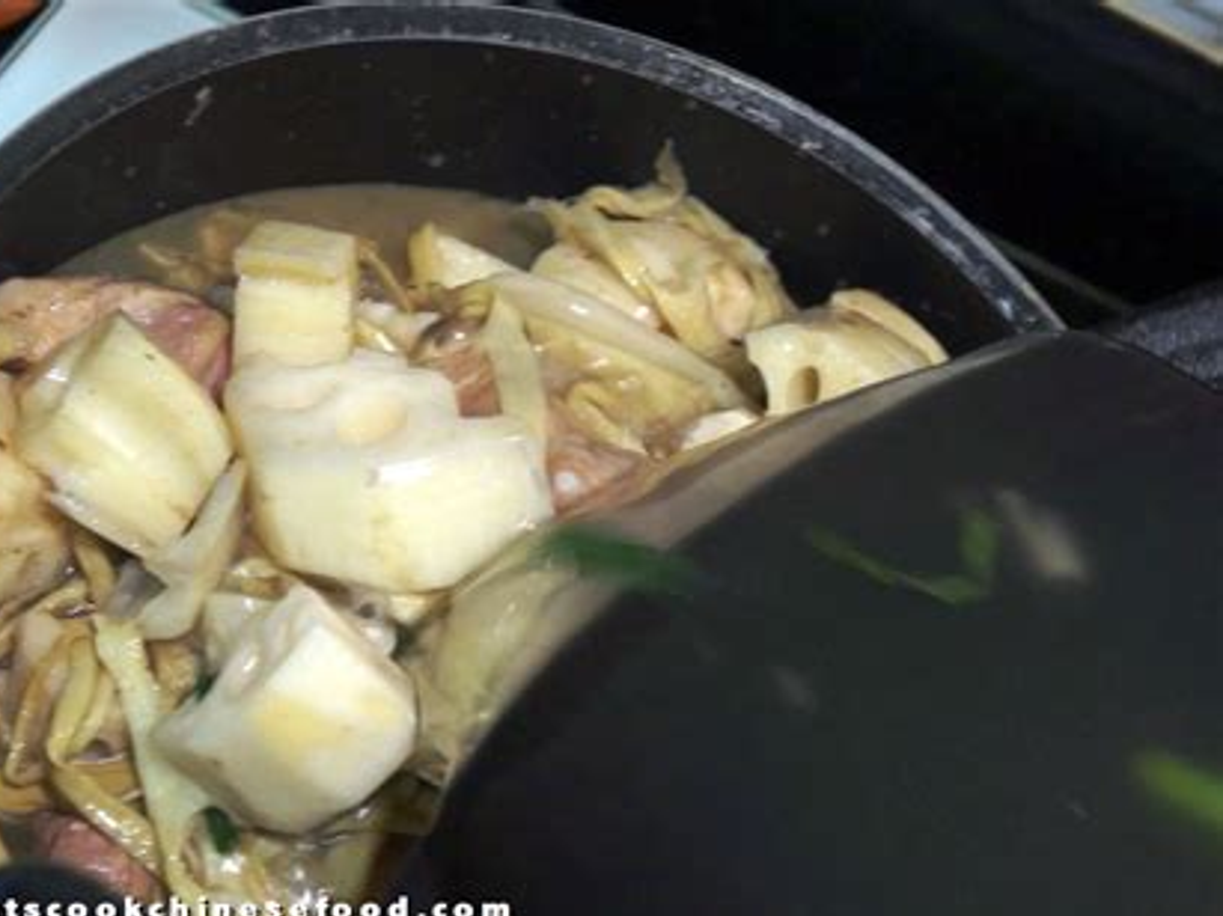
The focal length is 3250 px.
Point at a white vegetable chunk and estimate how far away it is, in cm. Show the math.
Location: (382, 474)
Edge pixels: (236, 429), (549, 515)
Span in pixels = sqrt((549 - 236)^2 + (515 - 429)^2) = 325 px
Physical span: about 6.0 cm
Distance = focal length * physical span / span in pixels = 3250 * 6.0 / 325 = 60.0 cm
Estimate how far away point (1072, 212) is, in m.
0.751
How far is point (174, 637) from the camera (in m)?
0.614
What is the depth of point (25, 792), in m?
0.610
